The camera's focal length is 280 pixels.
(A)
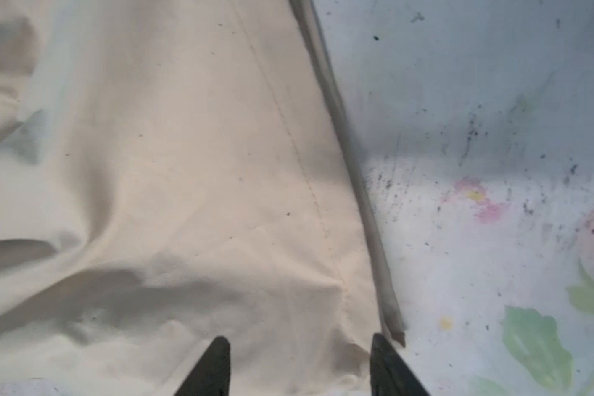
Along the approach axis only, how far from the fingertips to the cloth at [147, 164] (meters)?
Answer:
0.109 meters
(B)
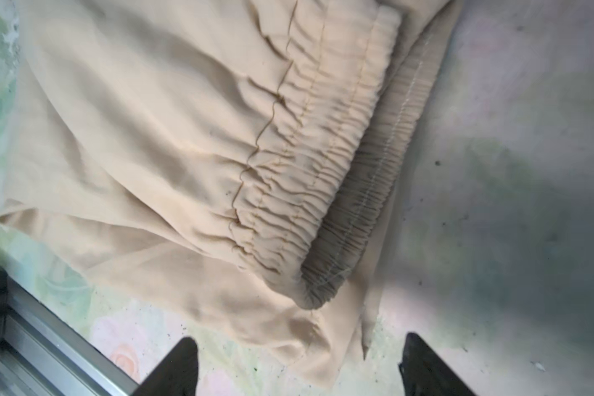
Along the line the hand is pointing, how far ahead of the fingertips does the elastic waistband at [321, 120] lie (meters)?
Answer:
0.057 meters
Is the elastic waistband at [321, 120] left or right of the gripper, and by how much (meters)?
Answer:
right: 0.013 meters
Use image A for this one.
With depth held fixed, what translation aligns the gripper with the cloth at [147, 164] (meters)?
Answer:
left: 0.093 meters / up: 0.017 meters
